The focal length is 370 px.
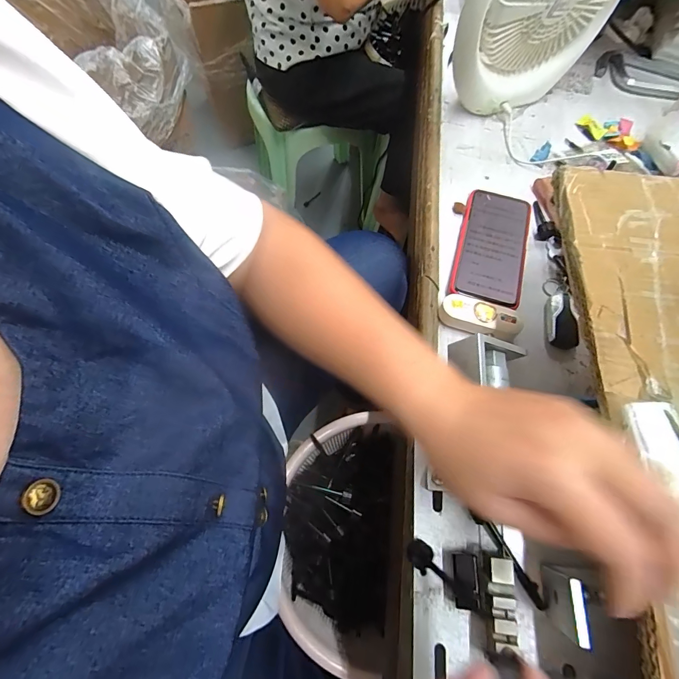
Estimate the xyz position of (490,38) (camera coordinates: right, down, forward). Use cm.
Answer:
(18.3, -36.4, 44.6)

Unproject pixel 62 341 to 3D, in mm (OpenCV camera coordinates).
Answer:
(-132, 1, 175)

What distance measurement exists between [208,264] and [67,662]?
0.703 feet

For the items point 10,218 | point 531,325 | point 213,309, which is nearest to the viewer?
point 10,218

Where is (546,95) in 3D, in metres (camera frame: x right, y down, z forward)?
(0.302, -0.357, 0.538)

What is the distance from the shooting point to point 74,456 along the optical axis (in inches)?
6.93

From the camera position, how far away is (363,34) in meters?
0.777

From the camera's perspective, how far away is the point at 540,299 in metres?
0.426

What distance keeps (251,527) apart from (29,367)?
0.498 feet

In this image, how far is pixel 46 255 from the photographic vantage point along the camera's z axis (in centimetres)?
16.5

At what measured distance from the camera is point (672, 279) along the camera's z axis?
0.920 ft

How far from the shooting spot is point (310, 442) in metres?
0.530

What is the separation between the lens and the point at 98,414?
0.183 meters

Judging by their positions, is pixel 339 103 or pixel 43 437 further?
pixel 339 103

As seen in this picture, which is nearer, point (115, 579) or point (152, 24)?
point (115, 579)

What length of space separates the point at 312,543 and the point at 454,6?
2.794 ft

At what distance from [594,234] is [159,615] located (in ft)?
1.241

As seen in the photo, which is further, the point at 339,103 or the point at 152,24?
the point at 152,24

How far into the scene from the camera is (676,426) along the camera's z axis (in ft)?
0.728

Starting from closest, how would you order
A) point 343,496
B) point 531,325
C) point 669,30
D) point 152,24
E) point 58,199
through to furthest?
point 58,199, point 531,325, point 343,496, point 669,30, point 152,24

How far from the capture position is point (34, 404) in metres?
0.163

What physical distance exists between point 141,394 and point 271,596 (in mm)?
351

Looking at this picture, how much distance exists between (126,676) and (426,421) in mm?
189
